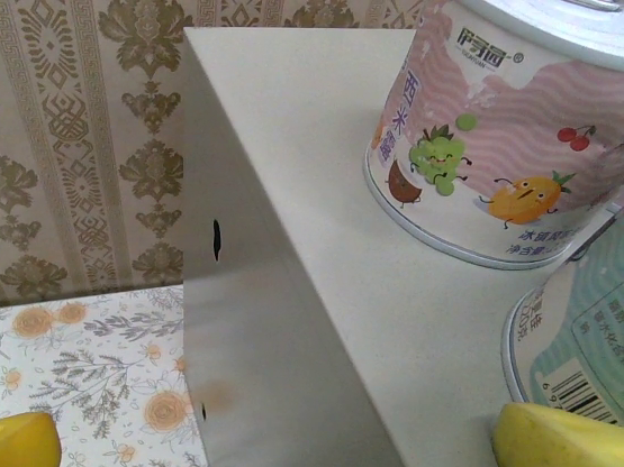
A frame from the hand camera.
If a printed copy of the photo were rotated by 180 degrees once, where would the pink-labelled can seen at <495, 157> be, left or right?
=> Left.
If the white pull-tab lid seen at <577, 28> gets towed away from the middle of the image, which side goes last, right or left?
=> Left.
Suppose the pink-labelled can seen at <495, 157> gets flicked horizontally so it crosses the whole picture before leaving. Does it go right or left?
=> Left.
